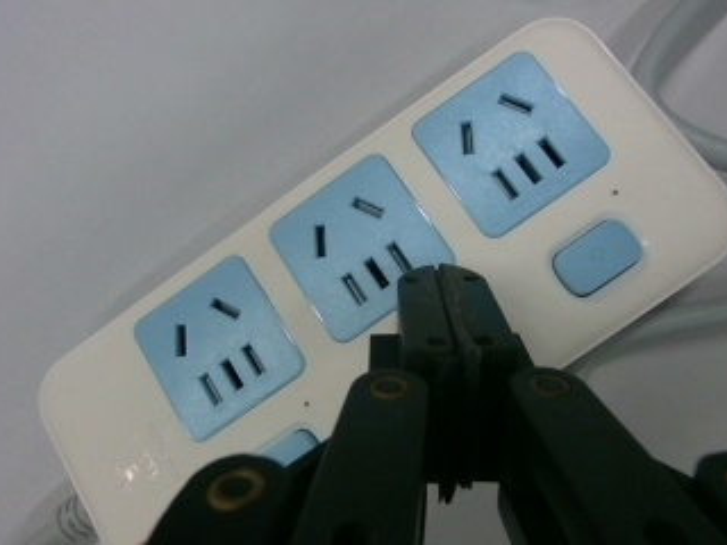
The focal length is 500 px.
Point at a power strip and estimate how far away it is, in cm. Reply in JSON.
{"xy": [532, 180], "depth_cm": 11.4}
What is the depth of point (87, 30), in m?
0.174
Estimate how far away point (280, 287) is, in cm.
11.8
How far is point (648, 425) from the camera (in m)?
0.131
